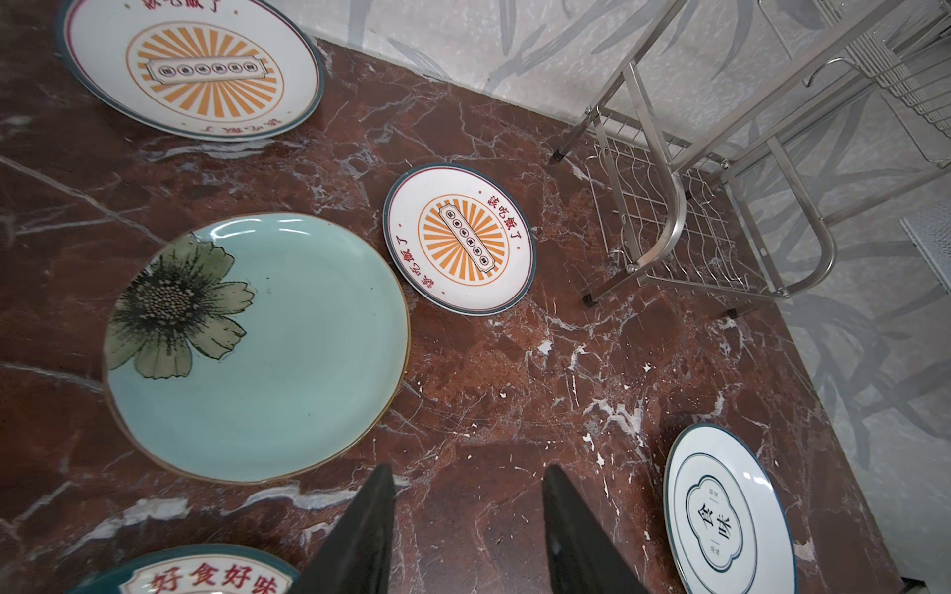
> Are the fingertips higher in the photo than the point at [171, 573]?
Yes.
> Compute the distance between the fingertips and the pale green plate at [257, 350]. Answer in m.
0.233 m.
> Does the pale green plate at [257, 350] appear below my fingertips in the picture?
No.
